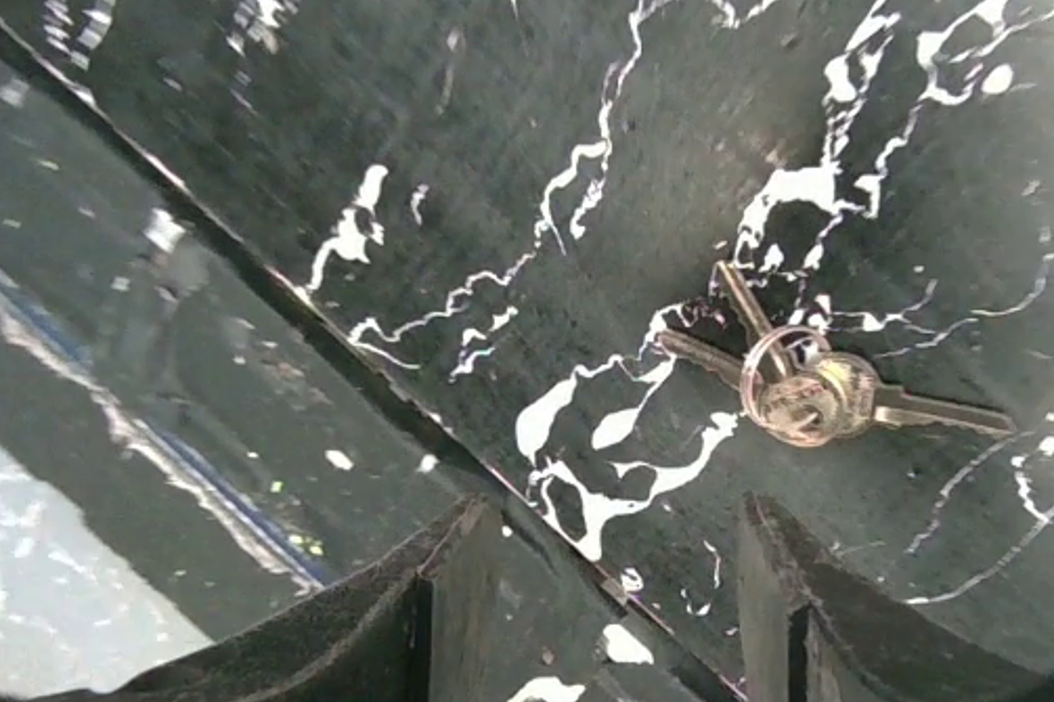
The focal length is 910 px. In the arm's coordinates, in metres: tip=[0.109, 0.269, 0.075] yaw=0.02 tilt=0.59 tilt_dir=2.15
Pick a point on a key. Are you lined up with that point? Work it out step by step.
Key: at (803, 395)
Spot straight below the gripper: (718, 385)
Offset right in the image ≈ 0.020 m
Offset up in the image ≈ 0.002 m
Image right, in the arm's axes = (cos(yaw), sin(yaw)) = (cos(0.02), sin(0.02)) = (1.000, 0.020)
Image up, in the arm's axes = (-sin(yaw), cos(yaw)) = (-0.020, 1.000)
Move = offset right · image right + offset up · image up = 0.020 · (1.000, 0.020) + 0.002 · (-0.020, 1.000) = (0.020, 0.002) m
Goal = tip + move = (0.109, 0.269) + (0.020, 0.002) = (0.129, 0.271) m
Distance to move = √(0.020² + 0.002²) = 0.02010 m
Lined up (within 0.02 m)? 0.02010 ≥ 0.02, so no
